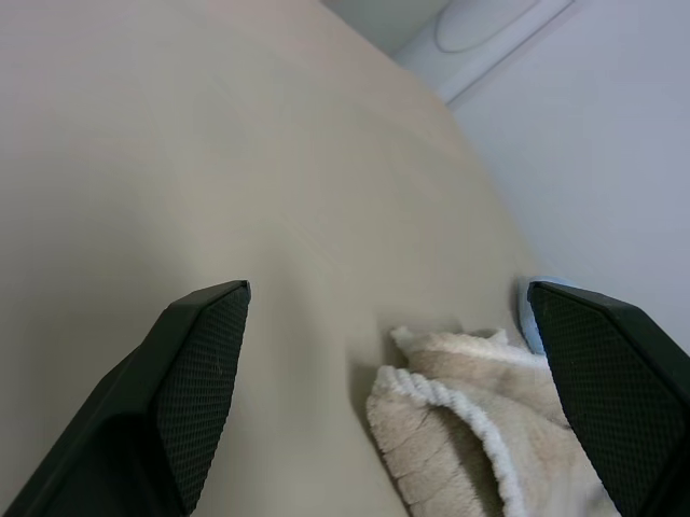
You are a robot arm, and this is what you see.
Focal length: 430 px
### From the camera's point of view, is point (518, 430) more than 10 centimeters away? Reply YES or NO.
YES

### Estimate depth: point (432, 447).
18.4 centimeters

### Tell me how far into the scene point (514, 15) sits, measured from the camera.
87.1 centimeters

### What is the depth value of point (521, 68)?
87.0 centimeters

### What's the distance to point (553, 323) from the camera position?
9.3 centimeters

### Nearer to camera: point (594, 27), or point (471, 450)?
point (471, 450)

